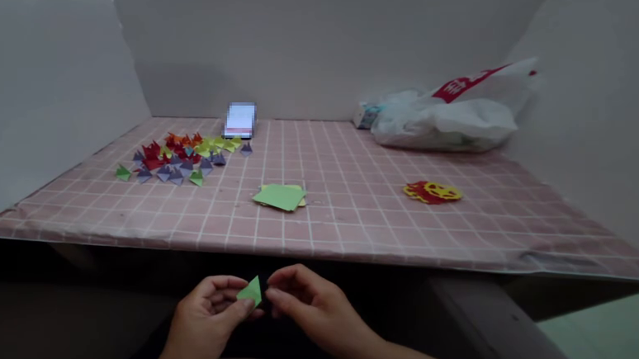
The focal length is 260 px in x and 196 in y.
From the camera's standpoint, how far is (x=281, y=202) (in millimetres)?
420

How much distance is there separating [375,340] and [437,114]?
0.58 metres

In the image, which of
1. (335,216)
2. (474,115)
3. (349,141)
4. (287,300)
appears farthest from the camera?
(349,141)

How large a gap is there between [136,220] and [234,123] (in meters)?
0.44

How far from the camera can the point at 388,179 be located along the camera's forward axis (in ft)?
1.87

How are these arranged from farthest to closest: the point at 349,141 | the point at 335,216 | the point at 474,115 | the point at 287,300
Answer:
the point at 349,141, the point at 474,115, the point at 335,216, the point at 287,300

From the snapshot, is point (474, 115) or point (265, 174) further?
point (474, 115)

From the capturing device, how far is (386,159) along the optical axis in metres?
0.66

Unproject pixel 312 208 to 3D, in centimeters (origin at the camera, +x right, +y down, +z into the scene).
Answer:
(-1.1, 6.3, 43.5)

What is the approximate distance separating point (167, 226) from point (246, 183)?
0.19 meters

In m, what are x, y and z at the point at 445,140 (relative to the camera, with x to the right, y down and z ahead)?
(0.264, -0.108, 0.705)

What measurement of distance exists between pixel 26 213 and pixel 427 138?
803mm

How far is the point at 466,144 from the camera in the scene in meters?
0.73

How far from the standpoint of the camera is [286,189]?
46.8 centimetres

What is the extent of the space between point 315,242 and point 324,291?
0.12 m

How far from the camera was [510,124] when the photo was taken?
651 millimetres

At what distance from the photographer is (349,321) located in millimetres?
237

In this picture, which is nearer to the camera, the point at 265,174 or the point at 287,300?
the point at 287,300

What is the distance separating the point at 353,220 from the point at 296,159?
0.25 meters

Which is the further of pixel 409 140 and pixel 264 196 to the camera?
pixel 409 140

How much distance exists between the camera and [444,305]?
362mm

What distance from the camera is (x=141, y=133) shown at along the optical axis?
618 millimetres

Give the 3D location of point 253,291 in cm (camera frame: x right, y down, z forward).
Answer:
(-6.9, 16.8, 26.3)
